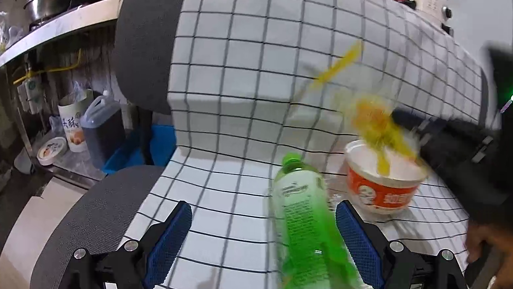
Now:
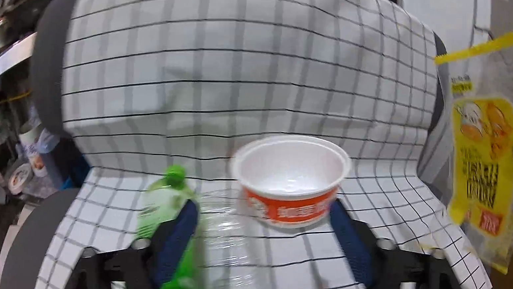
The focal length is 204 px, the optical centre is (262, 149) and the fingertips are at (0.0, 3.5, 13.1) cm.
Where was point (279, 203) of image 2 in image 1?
[387, 190]
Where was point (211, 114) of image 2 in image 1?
[329, 112]
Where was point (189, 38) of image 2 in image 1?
[325, 43]
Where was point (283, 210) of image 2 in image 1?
[389, 196]
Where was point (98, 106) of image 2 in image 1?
[219, 83]
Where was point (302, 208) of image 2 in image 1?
[402, 195]
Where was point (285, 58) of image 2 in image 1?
[387, 77]
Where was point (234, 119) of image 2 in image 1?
[344, 120]
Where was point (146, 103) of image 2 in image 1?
[277, 91]
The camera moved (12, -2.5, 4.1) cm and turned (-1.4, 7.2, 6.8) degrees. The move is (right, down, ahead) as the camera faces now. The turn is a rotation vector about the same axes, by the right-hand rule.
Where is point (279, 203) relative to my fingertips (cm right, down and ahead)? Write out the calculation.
In image 1: (387, 190)
Lens distortion: too large to triangulate
Depth by eye ~ 20.1 cm
Right of the camera ~ 1.7 cm
Down from the camera ~ 5.5 cm
Offset = (right, down, depth) - fingertips = (1.7, 5.5, 20.1) - (0.0, 3.5, 13.1) = (1.7, 2.0, 7.0) cm
If I closed now, would that point be between the fingertips? no
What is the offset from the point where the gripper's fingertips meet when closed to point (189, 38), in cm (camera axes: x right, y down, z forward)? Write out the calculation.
In image 1: (325, 43)
Lens distortion: too large to triangulate
Depth by eye ~ 20.6 cm
Right of the camera ~ -8.7 cm
Down from the camera ~ -13.1 cm
Offset = (right, down, depth) - fingertips = (-8.7, -13.1, 20.6) - (0.0, 3.5, 13.1) = (-8.7, -16.6, 7.5) cm
If I closed now, would that point be between the fingertips? no
